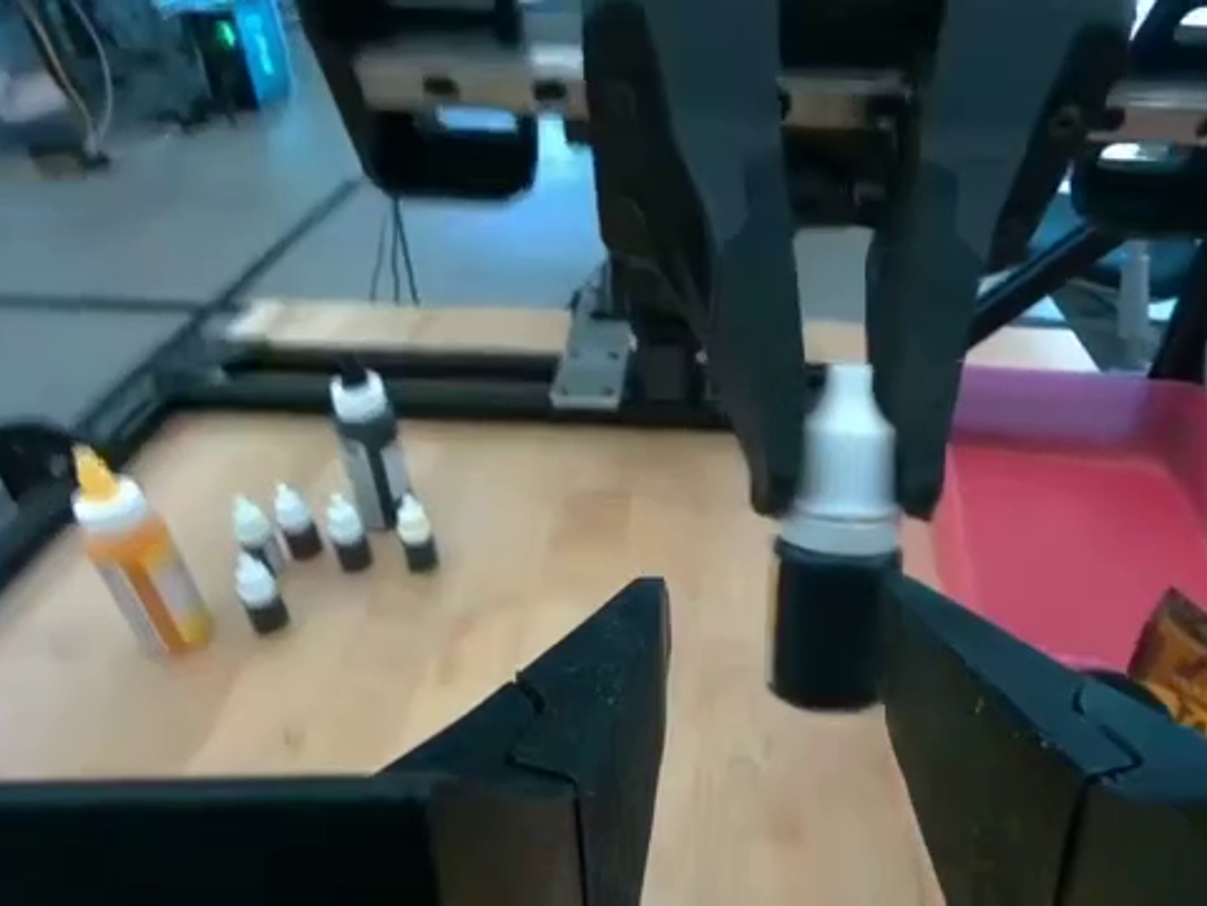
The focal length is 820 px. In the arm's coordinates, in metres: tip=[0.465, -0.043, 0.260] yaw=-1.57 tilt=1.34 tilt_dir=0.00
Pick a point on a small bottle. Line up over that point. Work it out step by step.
Small bottle: at (828, 592)
Where the gripper would land: (765, 603)
Offset right in the image ~ 0.008 m
Offset up in the image ~ -0.001 m
Image right, in the arm's axes = (cos(yaw), sin(yaw)) = (cos(-1.57), sin(-1.57)) = (0.001, -1.000)
Image up, in the arm's axes = (-sin(yaw), cos(yaw)) = (1.000, 0.001)
Move = offset right * image right + offset up * image up = 0.008 * (0.001, -1.000) + (-0.001) * (1.000, 0.001) = (-0.001, -0.008) m
New position = tip + move = (0.465, -0.043) + (-0.001, -0.008) = (0.464, -0.051) m
Distance to move = sqrt((-0.001)**2 + (-0.008)**2) = 0.008 m
Lined up before moving (within 0.02 m)? 0.008 < 0.02, so yes
